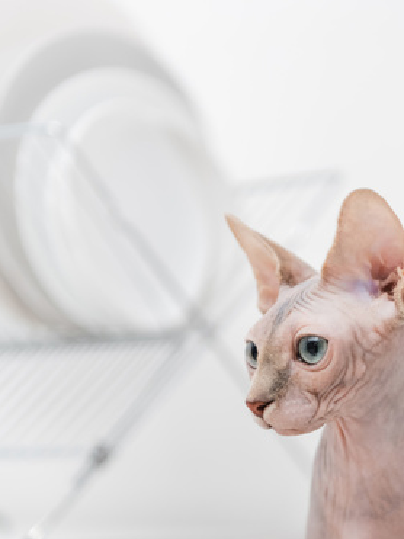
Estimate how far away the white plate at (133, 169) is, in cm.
114.2
